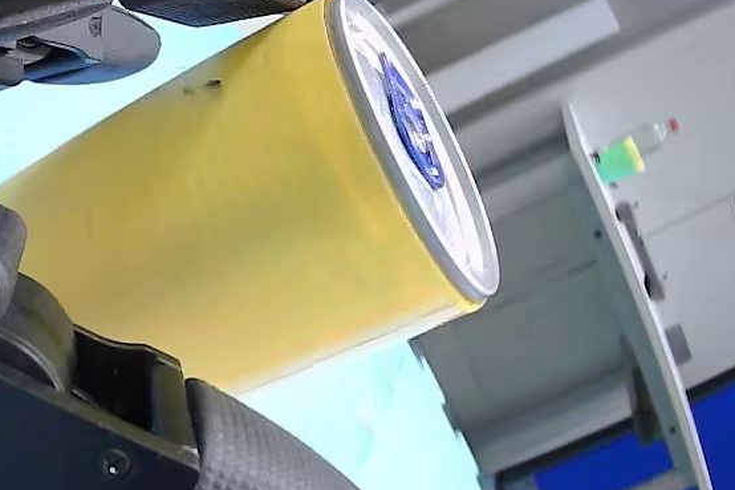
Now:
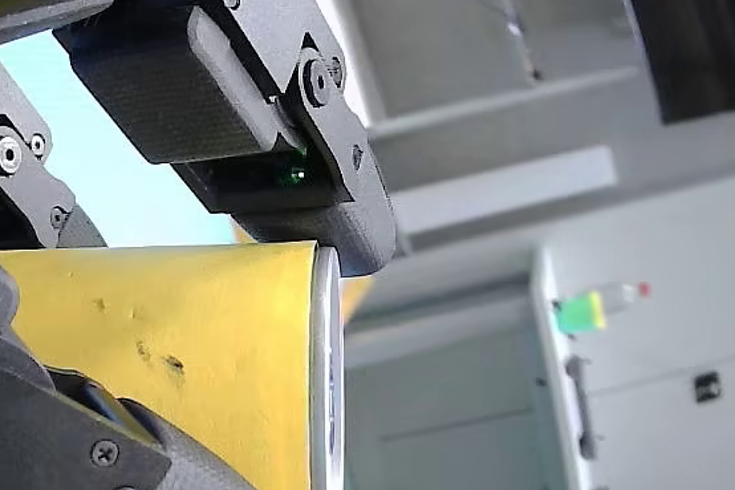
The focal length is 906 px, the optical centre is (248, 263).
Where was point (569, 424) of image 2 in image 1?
[633, 269]
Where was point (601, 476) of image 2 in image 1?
[672, 314]
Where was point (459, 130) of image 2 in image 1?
[461, 8]
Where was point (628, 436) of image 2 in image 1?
[689, 271]
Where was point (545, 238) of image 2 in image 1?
[569, 93]
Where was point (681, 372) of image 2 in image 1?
[724, 199]
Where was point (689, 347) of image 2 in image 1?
[727, 174]
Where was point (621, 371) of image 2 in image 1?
[668, 208]
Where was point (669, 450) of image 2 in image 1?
[730, 278]
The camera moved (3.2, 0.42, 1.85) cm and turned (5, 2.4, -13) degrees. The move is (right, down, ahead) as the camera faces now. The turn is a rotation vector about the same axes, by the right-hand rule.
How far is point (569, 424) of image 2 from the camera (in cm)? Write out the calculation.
Match in image 1: (633, 269)
Lens distortion: too large to triangulate
Estimated depth ≈ 145.8 cm
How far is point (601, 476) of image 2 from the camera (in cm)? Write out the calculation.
Match in image 1: (672, 314)
Lens distortion: too large to triangulate
Estimated depth ≈ 210.0 cm
